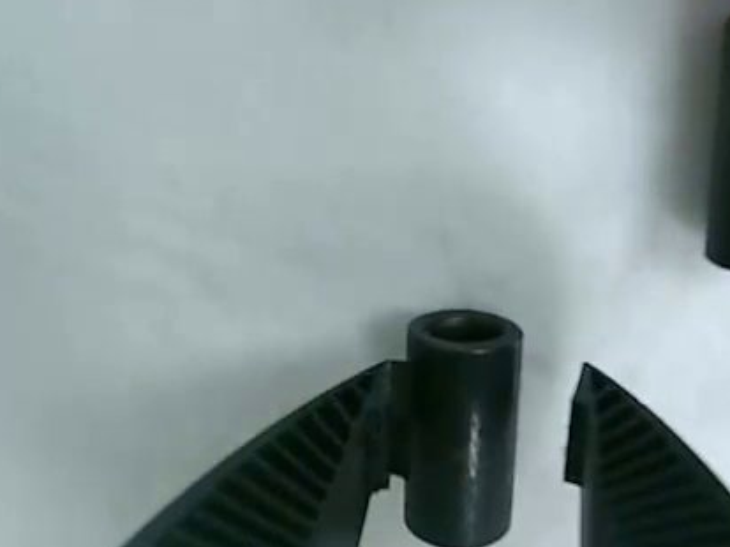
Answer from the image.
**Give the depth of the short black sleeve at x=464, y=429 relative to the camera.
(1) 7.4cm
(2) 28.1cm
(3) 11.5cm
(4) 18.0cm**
3

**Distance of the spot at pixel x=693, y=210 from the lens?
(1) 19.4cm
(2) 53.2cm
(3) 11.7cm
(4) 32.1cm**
3

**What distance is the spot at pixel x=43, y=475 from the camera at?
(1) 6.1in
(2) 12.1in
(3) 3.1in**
1

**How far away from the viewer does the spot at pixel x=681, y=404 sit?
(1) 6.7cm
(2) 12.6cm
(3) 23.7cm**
2

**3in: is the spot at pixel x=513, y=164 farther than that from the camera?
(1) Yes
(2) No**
1

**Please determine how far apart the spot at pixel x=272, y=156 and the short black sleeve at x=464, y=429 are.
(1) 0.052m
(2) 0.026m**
1

